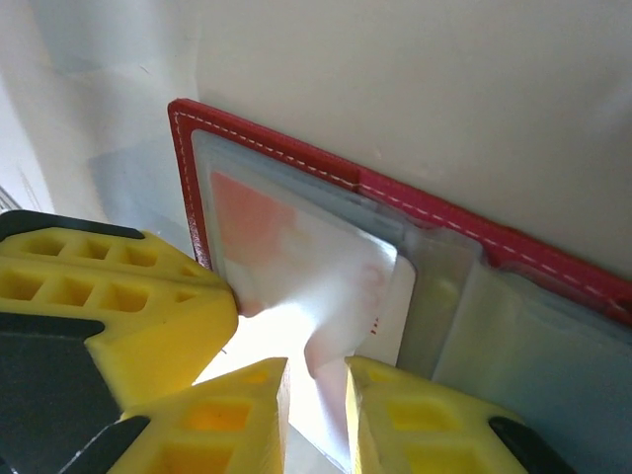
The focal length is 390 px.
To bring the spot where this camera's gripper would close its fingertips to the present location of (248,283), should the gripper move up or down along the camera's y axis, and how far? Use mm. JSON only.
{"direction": "up", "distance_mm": 21}

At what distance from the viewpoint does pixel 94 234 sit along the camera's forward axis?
0.387 feet

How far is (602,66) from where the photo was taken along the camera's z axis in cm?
4.3

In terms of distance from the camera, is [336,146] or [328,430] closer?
[336,146]

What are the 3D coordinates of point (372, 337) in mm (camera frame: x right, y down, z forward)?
(12, 21, 82)

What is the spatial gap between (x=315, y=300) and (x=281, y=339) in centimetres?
2.5

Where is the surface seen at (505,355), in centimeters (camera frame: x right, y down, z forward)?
(3.1, 1.9, 6.2)

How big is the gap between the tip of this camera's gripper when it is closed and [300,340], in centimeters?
1.1

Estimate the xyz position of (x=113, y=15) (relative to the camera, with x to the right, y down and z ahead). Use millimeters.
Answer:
(-57, -63, 109)

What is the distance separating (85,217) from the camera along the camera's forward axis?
24.1 centimetres

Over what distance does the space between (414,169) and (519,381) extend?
3.9 cm

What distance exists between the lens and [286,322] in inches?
4.00

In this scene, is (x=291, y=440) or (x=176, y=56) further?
(x=291, y=440)

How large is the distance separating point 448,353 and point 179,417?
48 millimetres

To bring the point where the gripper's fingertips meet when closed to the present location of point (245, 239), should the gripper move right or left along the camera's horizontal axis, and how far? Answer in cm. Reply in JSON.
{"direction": "left", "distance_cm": 1.9}

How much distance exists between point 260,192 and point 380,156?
3.1cm

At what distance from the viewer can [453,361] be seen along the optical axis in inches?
2.75

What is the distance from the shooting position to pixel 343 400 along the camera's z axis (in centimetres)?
10.1

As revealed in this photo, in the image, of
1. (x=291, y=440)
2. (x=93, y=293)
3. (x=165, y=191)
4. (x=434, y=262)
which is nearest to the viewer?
(x=434, y=262)

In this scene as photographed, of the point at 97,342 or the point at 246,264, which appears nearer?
the point at 97,342

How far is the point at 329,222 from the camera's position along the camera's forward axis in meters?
0.075

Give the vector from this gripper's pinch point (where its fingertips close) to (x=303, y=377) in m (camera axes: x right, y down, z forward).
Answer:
(-0.004, 0.006, 0.016)

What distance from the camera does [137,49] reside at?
108 millimetres

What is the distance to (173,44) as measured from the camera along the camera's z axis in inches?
3.77

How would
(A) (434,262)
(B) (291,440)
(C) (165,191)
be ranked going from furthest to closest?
(B) (291,440)
(C) (165,191)
(A) (434,262)

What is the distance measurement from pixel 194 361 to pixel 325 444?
5.2 cm

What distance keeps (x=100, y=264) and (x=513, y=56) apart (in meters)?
0.106
